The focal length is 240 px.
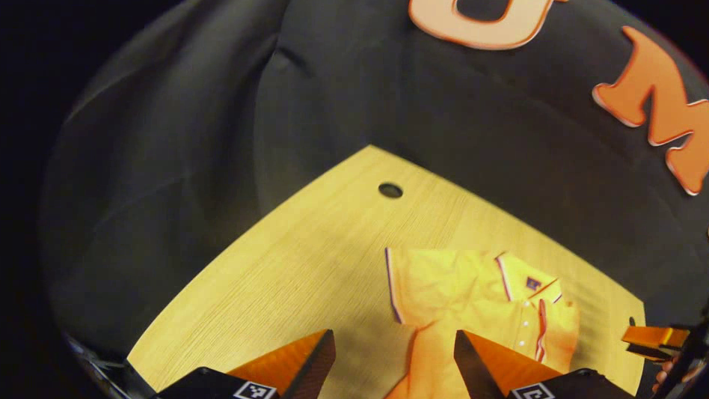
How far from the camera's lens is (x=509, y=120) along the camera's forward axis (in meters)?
0.400

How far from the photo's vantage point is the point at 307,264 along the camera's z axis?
37.0cm

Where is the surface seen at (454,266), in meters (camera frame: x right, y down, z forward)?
(0.180, 0.136, 0.391)

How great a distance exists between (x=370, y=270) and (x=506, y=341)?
0.267 m

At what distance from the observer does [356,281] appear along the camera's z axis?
0.353 metres

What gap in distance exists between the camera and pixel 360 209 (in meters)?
0.491

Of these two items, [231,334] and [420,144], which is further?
[420,144]

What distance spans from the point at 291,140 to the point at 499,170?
0.550m

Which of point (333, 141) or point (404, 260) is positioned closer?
point (404, 260)

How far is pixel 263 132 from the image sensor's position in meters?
0.620

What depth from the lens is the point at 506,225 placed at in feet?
1.667

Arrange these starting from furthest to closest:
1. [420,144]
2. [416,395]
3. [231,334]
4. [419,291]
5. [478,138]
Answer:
[420,144] > [478,138] > [419,291] > [231,334] > [416,395]

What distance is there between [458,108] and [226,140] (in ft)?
1.818

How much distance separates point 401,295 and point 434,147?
40.7 centimetres

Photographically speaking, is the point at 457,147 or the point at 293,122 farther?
the point at 293,122

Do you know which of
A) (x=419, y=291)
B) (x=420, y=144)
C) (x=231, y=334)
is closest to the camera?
(x=231, y=334)

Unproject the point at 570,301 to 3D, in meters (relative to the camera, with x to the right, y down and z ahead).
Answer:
(0.467, 0.240, 0.317)

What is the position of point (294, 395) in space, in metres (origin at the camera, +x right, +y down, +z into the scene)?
(-0.029, 0.084, 0.061)

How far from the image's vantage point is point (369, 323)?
0.294 meters

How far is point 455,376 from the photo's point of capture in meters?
0.216

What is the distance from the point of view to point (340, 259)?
385mm

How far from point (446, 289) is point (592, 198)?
42.1 centimetres

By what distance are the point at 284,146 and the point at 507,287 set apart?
67.3 cm
